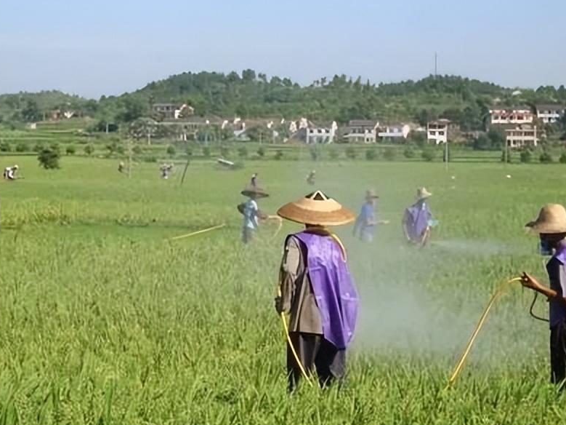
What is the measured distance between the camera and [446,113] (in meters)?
49.2

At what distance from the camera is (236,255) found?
18.1 metres

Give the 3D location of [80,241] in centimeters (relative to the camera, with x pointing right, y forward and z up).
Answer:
(-338, 2046, -48)

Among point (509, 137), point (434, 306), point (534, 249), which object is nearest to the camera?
point (434, 306)

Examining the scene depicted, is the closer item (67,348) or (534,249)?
(67,348)

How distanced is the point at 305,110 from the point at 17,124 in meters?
48.9

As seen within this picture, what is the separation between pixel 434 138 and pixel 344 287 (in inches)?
1719

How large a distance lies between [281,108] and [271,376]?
27.2m

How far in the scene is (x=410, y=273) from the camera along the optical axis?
15910 mm

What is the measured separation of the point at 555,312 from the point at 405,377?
1.07m

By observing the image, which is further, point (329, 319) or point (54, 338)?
point (54, 338)

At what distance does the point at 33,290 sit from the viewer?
13092mm

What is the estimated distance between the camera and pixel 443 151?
55824 mm

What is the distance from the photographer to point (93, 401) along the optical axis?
6.75 metres

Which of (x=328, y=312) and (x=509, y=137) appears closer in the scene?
(x=328, y=312)

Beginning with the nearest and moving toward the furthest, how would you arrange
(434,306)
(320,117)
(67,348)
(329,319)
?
(329,319) < (67,348) < (434,306) < (320,117)

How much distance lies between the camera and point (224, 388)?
753 cm

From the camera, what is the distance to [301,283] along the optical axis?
782 cm

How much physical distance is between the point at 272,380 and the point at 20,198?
25868 mm

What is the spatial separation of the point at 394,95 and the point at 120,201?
12.1 metres

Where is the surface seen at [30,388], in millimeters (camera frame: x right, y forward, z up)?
(-1478, 7194, -1030)

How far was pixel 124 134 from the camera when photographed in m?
65.2

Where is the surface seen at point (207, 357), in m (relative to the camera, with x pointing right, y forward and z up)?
(-0.57, 9.27, -1.09)
